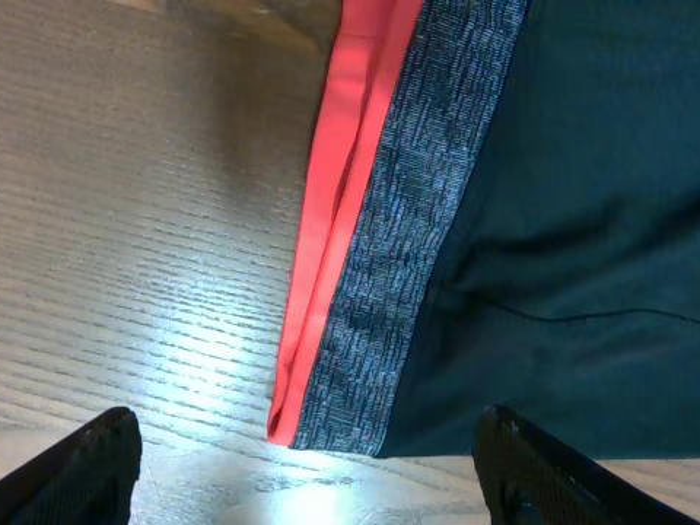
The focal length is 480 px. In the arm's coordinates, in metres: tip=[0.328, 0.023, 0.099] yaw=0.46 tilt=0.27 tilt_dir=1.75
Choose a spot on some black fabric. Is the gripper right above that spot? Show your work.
Black fabric: pixel (595, 318)
Going straight down, the gripper lands at: (288, 295)
Gap right in the image ≈ 0.141 m
Gap up in the image ≈ -0.013 m
Image right, in the arm's axes = (cos(yaw), sin(yaw)) = (cos(0.46), sin(0.46)) = (0.896, 0.444)
Image up, in the arm's axes = (-sin(yaw), cos(yaw)) = (-0.444, 0.896)
Move = gap right × image right + gap up × image up = 0.141 × (0.896, 0.444) + (-0.013) × (-0.444, 0.896) = (0.132, 0.051) m
Target = tip + move = (0.328, 0.023) + (0.132, 0.051) = (0.460, 0.074) m
Length of the move = √(0.132² + 0.051²) = 0.142 m
Lined up (within 0.02 m)? 0.142 ≥ 0.02, so no
